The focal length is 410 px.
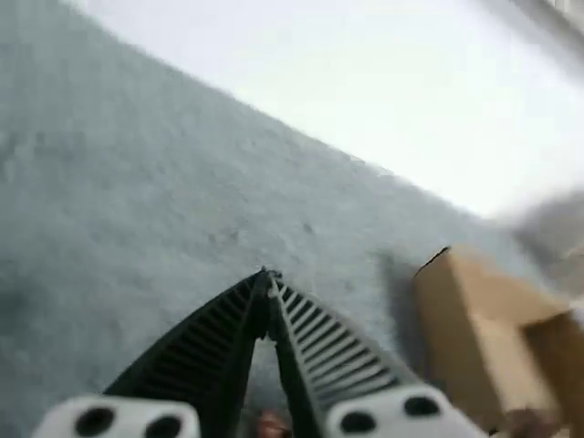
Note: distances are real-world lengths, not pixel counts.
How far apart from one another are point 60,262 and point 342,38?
0.319 meters

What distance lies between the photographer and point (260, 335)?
11.9cm

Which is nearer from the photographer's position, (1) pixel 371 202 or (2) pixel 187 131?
(2) pixel 187 131

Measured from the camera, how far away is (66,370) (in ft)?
0.593

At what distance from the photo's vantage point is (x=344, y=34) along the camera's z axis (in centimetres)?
39.7

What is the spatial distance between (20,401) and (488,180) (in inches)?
20.33

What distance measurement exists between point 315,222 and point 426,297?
0.109 meters

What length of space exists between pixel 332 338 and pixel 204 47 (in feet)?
1.214

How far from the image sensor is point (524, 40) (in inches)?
15.99

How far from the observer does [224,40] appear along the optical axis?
397mm

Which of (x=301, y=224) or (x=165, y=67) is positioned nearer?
(x=301, y=224)

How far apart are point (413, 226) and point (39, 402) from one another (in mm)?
361

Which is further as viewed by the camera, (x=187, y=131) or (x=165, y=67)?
(x=165, y=67)

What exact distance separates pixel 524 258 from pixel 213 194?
1.382ft

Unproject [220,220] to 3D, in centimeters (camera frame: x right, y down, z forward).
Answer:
(-5.1, 0.1, 29.5)

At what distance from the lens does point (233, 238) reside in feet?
0.945

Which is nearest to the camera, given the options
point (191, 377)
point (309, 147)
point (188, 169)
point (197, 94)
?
point (191, 377)

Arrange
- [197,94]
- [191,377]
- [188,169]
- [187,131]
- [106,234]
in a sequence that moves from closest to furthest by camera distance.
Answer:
[191,377] → [106,234] → [188,169] → [187,131] → [197,94]

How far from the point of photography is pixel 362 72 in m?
0.422

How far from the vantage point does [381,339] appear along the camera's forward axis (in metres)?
0.290

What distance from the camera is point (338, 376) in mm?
89

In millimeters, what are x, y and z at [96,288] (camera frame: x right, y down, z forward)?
(-101, 36, 213)

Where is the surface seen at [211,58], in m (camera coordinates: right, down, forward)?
(-0.079, -0.158, 0.407)
